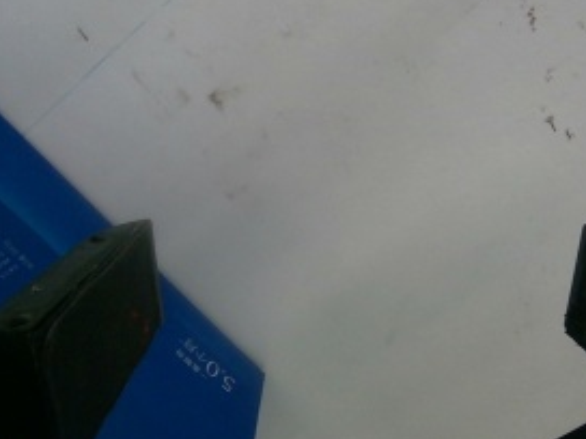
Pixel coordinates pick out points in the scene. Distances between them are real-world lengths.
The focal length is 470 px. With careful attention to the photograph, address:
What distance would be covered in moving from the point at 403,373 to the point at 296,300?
0.262 ft

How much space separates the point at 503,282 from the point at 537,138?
0.080 m

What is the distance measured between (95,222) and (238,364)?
10.3 cm

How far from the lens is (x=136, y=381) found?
0.189 m

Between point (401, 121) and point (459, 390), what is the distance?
16.6 centimetres

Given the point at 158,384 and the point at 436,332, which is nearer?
the point at 158,384

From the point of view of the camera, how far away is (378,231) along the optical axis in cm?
24.4

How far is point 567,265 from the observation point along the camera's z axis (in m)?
0.251

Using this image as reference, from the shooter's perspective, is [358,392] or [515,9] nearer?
[515,9]

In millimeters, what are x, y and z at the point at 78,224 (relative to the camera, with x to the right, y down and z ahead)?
(-96, 2, 215)

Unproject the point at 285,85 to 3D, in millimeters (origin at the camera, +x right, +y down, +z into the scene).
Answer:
(-3, -63, 217)

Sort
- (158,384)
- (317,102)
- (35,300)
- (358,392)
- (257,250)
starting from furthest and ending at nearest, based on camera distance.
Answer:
1. (358,392)
2. (257,250)
3. (317,102)
4. (158,384)
5. (35,300)

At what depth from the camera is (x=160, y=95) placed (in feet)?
0.715

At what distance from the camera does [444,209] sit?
24.0 cm

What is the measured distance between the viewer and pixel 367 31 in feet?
0.691

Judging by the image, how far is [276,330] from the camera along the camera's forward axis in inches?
10.35

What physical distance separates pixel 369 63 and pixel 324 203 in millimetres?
71

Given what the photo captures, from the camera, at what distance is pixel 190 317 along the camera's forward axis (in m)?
0.246

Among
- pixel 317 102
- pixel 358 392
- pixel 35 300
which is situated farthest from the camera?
pixel 358 392

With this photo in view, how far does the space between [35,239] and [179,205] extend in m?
0.068

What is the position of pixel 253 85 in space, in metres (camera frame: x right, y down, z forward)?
(-0.018, -0.062, 0.217)

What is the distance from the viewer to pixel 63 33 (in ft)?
0.683

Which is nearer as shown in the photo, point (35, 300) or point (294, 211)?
point (35, 300)
